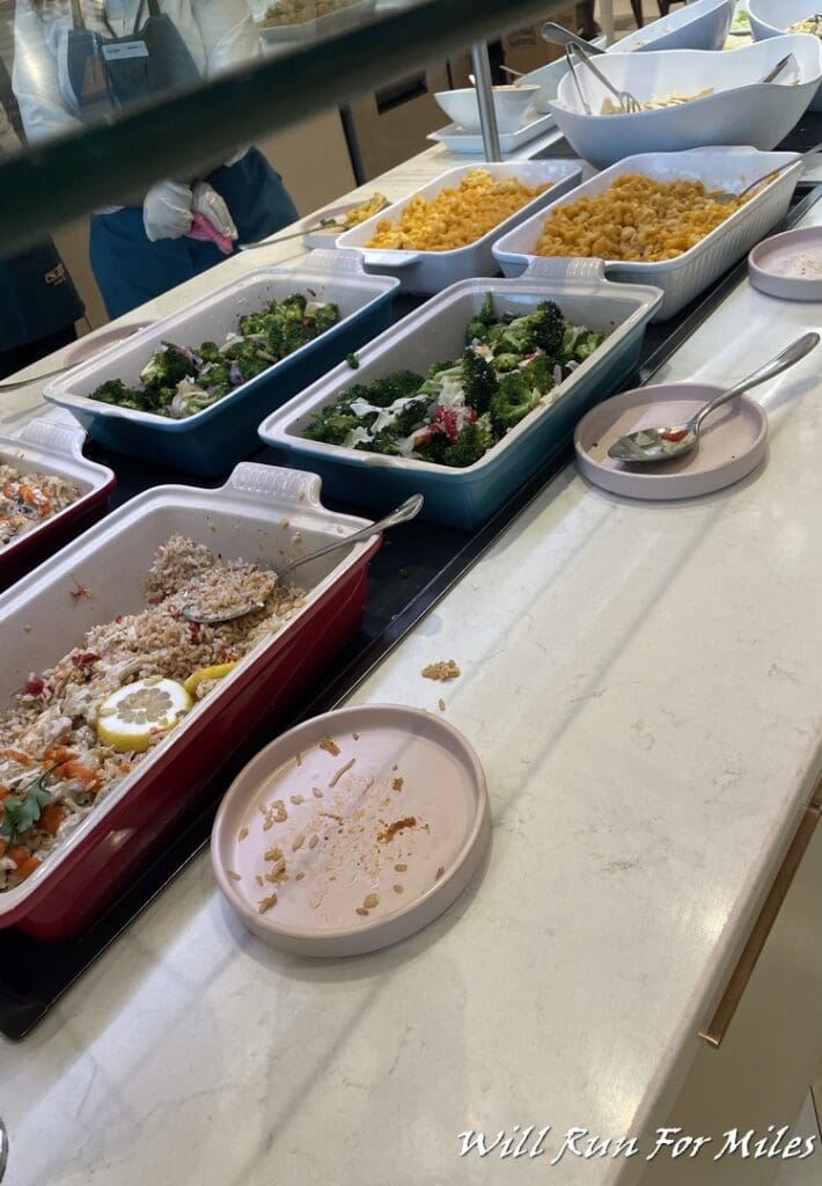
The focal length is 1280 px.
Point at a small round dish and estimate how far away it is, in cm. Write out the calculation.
Location: (351, 831)
Edge pixels: (228, 899), (477, 759)
Apparent size = sqrt((477 - 228)**2 + (899 - 759)**2) = 286 px
Real size ~ 18.4 cm
Depth = focal length * real size / apparent size = 1280 * 18.4 / 286 = 82.3 cm
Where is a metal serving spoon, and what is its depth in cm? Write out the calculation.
Location: (344, 542)
Edge pixels: (188, 621), (423, 499)
Apparent size = sqrt((423 - 188)**2 + (621 - 499)**2) = 265 px
Real size ~ 19.7 cm
Depth = focal length * real size / apparent size = 1280 * 19.7 / 265 = 95.2 cm
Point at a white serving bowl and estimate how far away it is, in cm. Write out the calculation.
Location: (503, 105)
Edge pixels: (441, 107), (533, 104)
Apparent size = sqrt((533 - 441)**2 + (107 - 104)**2) = 92 px
Real size ~ 12.9 cm
Depth = focal length * real size / apparent size = 1280 * 12.9 / 92 = 179.5 cm
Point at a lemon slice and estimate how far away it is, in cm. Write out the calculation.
Location: (140, 712)
Edge pixels: (97, 736), (184, 689)
Apparent size = sqrt((184 - 97)**2 + (736 - 689)**2) = 99 px
Real size ~ 6.8 cm
Depth = focal length * real size / apparent size = 1280 * 6.8 / 99 = 87.9 cm
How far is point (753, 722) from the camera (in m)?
0.854
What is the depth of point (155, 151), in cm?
54.8
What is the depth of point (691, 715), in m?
0.867
